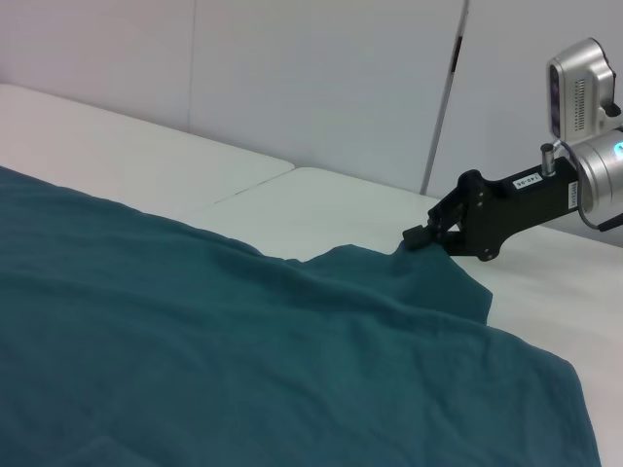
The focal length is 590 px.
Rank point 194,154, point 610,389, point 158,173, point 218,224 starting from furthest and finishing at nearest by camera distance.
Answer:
point 194,154 > point 158,173 > point 218,224 > point 610,389

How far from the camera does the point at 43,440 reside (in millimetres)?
306

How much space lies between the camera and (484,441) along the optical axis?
353mm

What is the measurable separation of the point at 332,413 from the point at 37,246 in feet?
0.981

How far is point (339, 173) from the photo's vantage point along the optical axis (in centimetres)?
85.9

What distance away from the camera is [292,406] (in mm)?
359

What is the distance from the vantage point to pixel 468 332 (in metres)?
0.453

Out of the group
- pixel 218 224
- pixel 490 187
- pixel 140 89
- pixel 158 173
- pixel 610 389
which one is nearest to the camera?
pixel 610 389

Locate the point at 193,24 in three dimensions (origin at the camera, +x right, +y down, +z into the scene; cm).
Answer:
(-16.7, -31.8, 89.1)

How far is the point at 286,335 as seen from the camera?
1.399ft

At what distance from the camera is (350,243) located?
61.8cm

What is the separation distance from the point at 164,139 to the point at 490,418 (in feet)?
2.175

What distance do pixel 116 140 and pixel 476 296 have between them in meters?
0.569

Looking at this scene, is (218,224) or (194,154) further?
(194,154)

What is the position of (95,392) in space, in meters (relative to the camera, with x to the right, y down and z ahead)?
(-0.121, 0.089, 0.345)

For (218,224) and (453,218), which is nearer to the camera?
(453,218)

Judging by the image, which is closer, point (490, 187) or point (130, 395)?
point (130, 395)

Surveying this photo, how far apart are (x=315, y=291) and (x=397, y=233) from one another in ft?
0.712

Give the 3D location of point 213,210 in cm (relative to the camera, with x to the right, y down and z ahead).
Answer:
(-10.0, -3.0, 65.0)

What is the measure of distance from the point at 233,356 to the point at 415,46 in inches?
20.70

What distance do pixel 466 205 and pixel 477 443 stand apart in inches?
8.96

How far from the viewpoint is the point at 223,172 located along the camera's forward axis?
0.783 meters

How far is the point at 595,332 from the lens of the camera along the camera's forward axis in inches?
20.17
